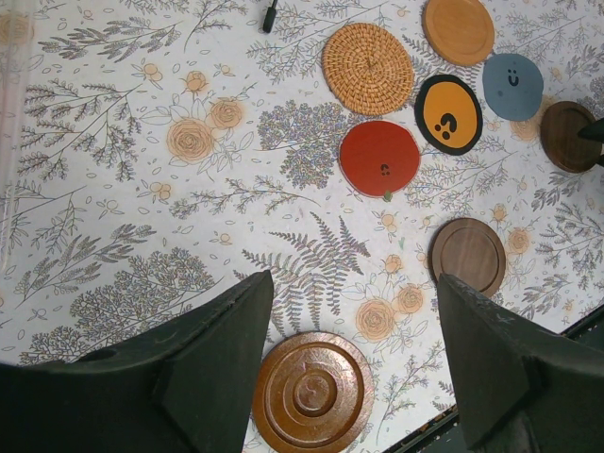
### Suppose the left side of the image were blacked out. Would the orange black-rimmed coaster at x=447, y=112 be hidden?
no

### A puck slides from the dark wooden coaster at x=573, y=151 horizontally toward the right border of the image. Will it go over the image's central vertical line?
no

